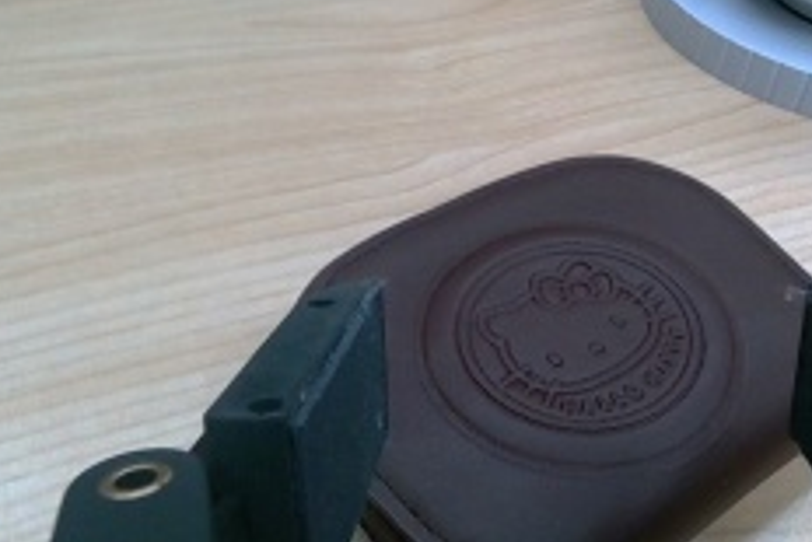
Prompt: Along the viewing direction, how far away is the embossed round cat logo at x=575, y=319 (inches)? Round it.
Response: Approximately 6 in.

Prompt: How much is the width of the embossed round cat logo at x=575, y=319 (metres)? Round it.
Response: Approximately 0.05 m.

